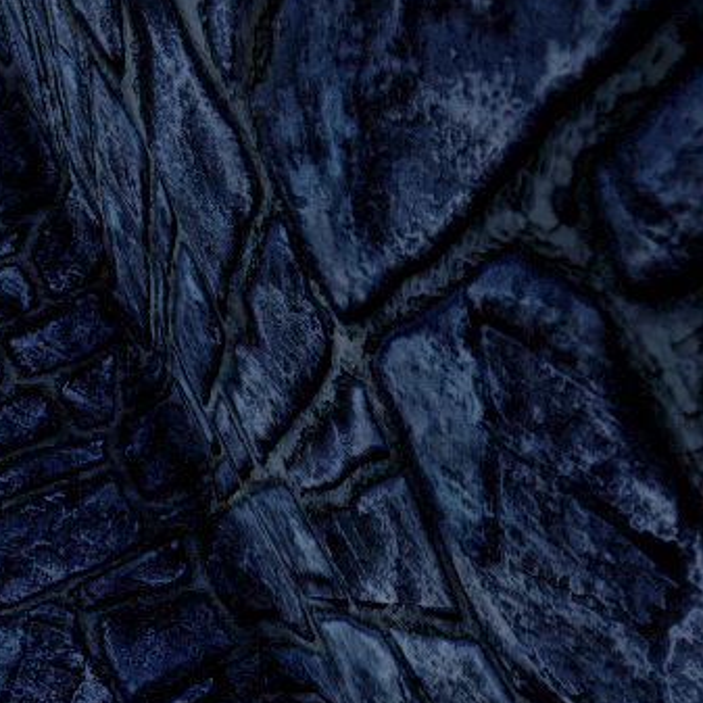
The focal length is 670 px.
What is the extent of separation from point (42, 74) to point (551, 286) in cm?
367

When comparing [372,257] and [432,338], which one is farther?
[372,257]

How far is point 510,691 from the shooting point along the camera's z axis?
1388 mm

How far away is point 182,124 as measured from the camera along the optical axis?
6.23 ft

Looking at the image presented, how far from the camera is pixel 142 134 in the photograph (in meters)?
2.32

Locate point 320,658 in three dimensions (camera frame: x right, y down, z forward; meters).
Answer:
(-0.15, 1.52, 3.16)

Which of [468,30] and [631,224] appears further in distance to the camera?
[468,30]

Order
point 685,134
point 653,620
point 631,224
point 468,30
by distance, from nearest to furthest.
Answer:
point 685,134 → point 631,224 → point 468,30 → point 653,620

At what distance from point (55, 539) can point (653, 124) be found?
4158 mm

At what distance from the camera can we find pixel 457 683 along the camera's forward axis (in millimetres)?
1643

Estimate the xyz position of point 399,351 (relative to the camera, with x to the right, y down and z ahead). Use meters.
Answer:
(0.09, 0.01, 1.27)

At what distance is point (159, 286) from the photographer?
3102mm

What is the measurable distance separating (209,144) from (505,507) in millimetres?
1199

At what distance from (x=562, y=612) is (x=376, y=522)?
70 centimetres

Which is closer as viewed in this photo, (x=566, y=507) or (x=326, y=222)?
(x=566, y=507)

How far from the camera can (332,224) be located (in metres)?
1.32

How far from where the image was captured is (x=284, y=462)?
2.32 meters

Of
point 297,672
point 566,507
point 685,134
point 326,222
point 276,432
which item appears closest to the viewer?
point 685,134

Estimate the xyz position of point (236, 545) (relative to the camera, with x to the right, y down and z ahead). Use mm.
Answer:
(-698, 1192, 3951)

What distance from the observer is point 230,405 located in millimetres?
2748

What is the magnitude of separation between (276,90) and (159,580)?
11.6ft

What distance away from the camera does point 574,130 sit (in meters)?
0.74

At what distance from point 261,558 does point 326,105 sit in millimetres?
2852
